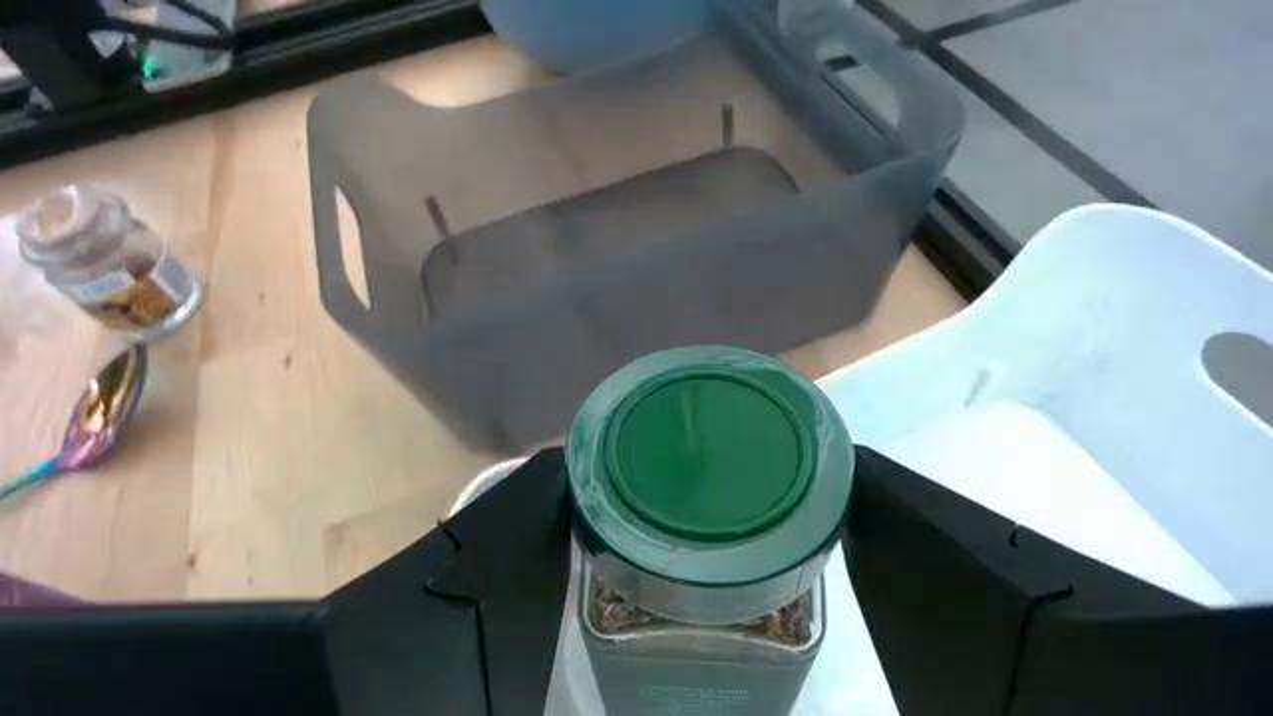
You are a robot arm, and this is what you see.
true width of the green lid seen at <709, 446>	30 millimetres
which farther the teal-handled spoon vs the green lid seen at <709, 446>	The teal-handled spoon
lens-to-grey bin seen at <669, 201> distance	298 millimetres
